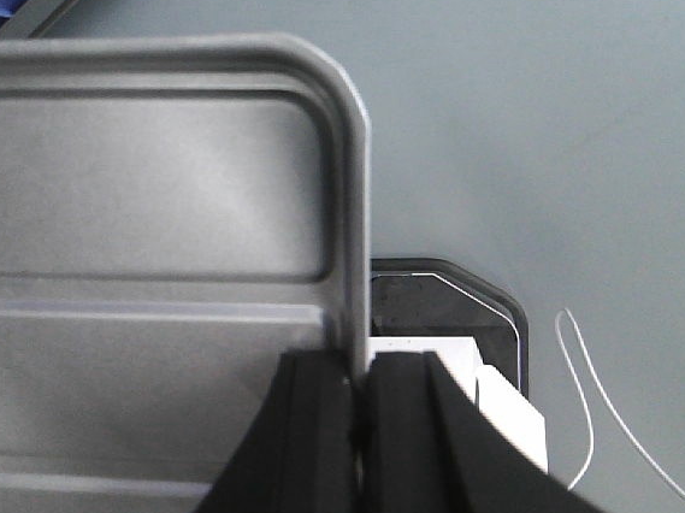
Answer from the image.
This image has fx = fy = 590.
Seen from the camera, pixel (489,231) lies at a depth of 105.9 centimetres.
The camera is separated from the tray located at (149,180) by 12.3 centimetres.
Pixel (681,322) appears at a camera distance of 100.9 centimetres.
From pixel (453,72) to pixel (681,322) it is 57.8 centimetres.
From the viewpoint of this photo, pixel (176,460) is 14.2 centimetres away.
The distance from the tray located at (149,180) to pixel (409,426) is 7.2 centimetres.
